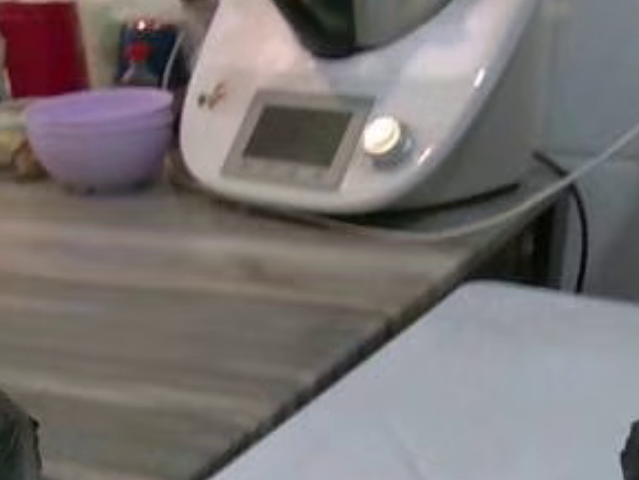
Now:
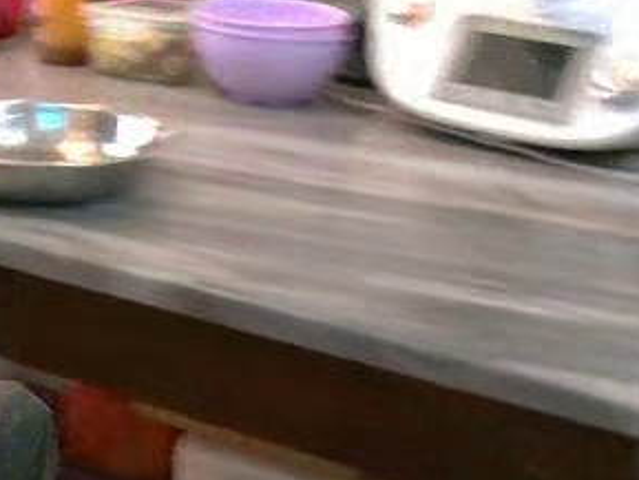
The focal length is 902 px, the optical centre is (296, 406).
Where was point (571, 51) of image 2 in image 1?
[348, 117]
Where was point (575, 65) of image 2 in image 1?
[350, 130]
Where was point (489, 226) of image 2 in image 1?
[178, 306]
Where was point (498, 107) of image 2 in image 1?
[281, 179]
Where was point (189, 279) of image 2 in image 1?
out of view
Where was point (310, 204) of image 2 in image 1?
[13, 298]
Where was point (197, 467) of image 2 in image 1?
out of view
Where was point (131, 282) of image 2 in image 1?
out of view
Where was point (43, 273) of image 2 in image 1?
out of view
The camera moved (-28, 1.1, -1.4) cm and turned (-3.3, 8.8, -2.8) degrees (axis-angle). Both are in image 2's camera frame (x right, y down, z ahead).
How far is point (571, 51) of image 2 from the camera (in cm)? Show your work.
In image 1: (348, 117)
Lens distortion: small
Without the rotation = (348, 117) rotated by (3.3, -8.8, 2.8) degrees = (225, 57)
Parallax in x = 225 − 571 = -346 px
Pixels from centre = 225 − 296 = -71 px
Depth = (focal length × move right − pixels from centre × move ahead) / parallax = (902 × (-28) − (-71) × (-1.4)) / (-346) = (-25256 − 99.4) / (-346) = -25355.4 / (-346) = 73.3 cm
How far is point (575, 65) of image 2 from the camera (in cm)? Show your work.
In image 1: (350, 130)
Lens distortion: small
Without the rotation = (350, 130) rotated by (3.3, -8.8, 2.8) degrees = (226, 71)
Parallax in x = 226 − 575 = -349 px
Pixels from centre = 226 − 296 = -70 px
Depth = (focal length × move right − pixels from centre × move ahead) / parallax = (902 × (-28) − (-70) × (-1.4)) / (-349) = (-25256 − 98) / (-349) = -25354 / (-349) = 72.6 cm
